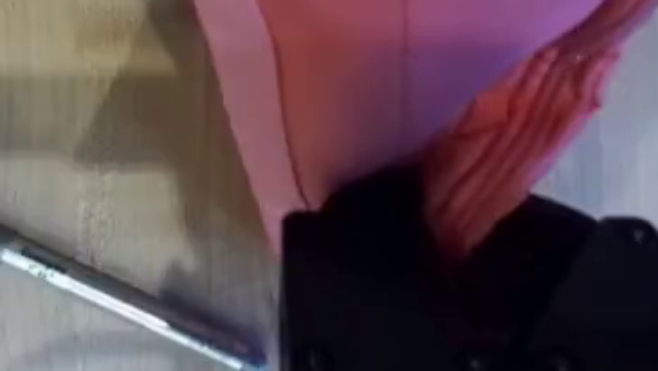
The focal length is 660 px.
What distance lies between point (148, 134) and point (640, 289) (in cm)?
16.5

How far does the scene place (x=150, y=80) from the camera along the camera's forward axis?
0.232 m

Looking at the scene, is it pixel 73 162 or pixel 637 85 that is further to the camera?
pixel 637 85

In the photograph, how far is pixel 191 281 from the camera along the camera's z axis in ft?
0.774

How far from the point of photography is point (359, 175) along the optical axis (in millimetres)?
161

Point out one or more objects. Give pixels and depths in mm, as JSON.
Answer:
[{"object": "slim grey-silver pen", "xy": [67, 278], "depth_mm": 220}]

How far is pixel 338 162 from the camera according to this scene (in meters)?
0.161

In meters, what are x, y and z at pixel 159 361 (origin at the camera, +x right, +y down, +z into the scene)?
(-0.060, 0.062, 0.233)

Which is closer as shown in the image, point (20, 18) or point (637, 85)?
point (20, 18)

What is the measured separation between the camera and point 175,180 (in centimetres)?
23.4

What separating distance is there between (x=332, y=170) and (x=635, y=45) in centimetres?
18.1

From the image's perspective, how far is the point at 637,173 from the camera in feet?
0.922

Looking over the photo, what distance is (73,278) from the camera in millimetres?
221

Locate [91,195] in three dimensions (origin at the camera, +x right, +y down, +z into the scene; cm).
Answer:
(-8.4, 0.4, 22.7)

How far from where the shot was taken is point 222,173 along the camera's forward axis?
238mm

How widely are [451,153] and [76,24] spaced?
0.483 ft

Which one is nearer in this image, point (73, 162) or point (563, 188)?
point (73, 162)

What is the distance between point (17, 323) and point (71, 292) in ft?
0.067
